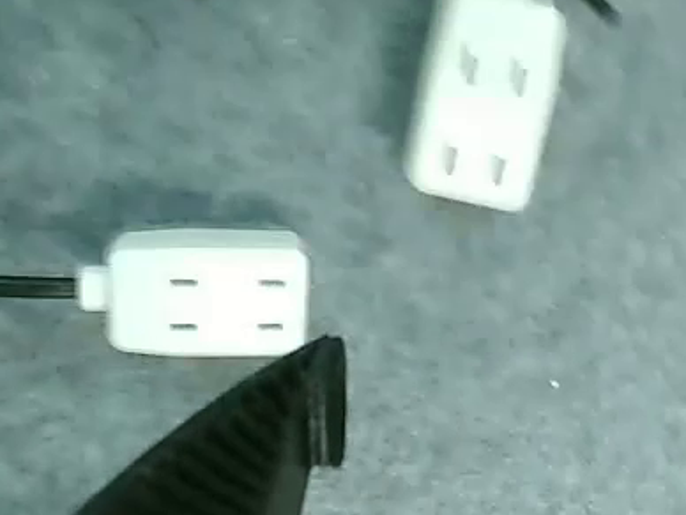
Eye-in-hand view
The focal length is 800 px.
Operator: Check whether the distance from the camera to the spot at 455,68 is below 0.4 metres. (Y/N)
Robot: Y
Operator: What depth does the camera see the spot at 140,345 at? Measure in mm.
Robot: about 206 millimetres
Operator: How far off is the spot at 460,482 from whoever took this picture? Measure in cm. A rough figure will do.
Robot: about 25 centimetres
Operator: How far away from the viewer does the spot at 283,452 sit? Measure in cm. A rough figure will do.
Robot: about 10 centimetres
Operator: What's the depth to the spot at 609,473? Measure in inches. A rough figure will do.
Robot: about 10 inches
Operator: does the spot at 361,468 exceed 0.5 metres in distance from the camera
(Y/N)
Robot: N
